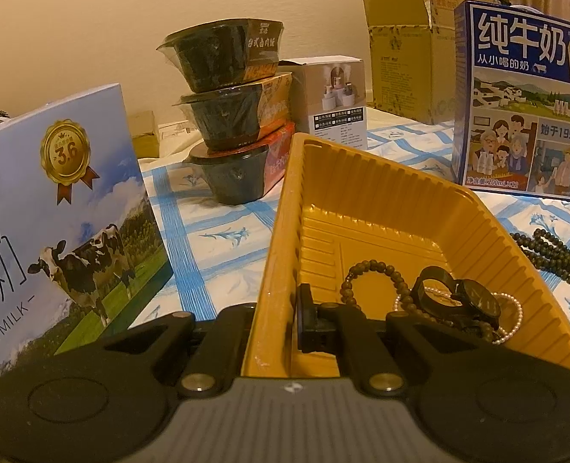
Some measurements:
Please report the distance between the lens and the blue milk carton box seen at (524, 98). Roughly is fine. Don't use digits. -> Thirteen inches.
Which of the light blue milk box seen at (44, 232) and the brown cardboard box seen at (409, 52) is the camera farther from? -> The brown cardboard box.
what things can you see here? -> a yellow bin with bead strands and a shiny black item in it, milk boxes, a stack of dark tubs, some other boxes and a black gripper.
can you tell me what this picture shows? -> a black gripper is at the edge of a yellow bin holding beaded jewellery, on a table with a blue and white patterned cover and various boxes and tubs around it.
Out of the small white box seen at (336, 98) and the spot at pixel (490, 19), which one is the farther away? -> The small white box seen at (336, 98).
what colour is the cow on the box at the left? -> black and white
What depth would a depth sensor at the camera report for the point seen at (468, 300)? Roughly is fine. Don't use digits. -> Eight inches.
